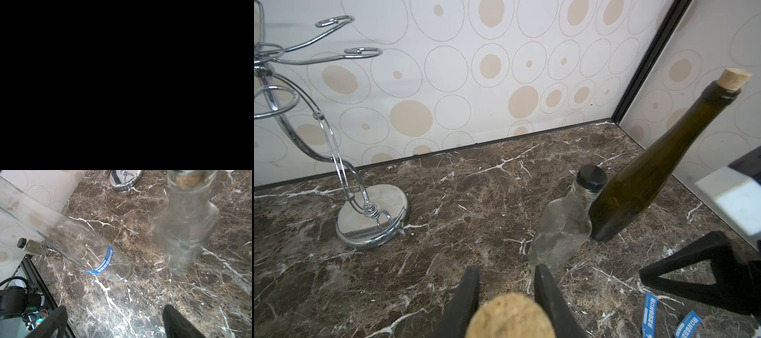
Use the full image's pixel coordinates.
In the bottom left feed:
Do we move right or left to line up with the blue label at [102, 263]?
Left
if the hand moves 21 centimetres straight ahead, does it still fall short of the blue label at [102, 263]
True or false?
False
